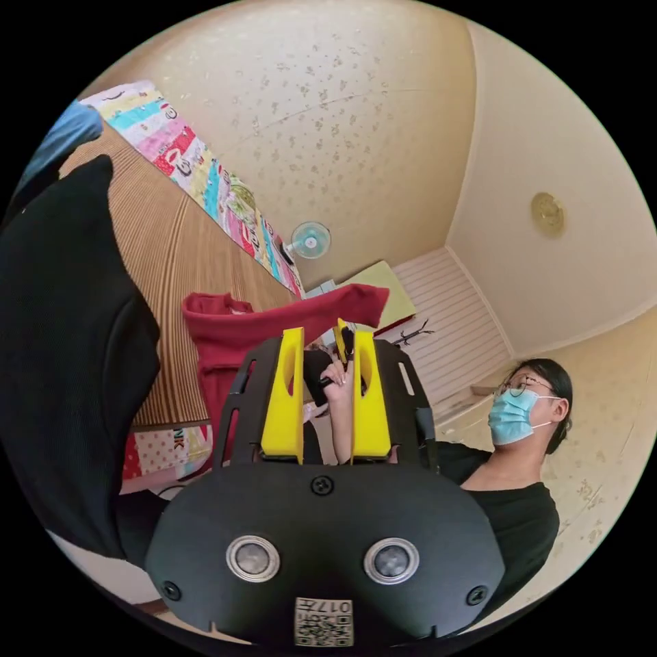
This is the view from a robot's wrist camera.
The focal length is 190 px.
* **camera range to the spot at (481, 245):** 2.8 metres
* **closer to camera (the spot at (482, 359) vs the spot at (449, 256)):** The spot at (482, 359)
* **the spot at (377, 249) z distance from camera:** 3.5 metres
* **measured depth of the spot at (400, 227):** 3.0 metres
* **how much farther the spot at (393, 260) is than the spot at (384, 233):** 0.9 metres
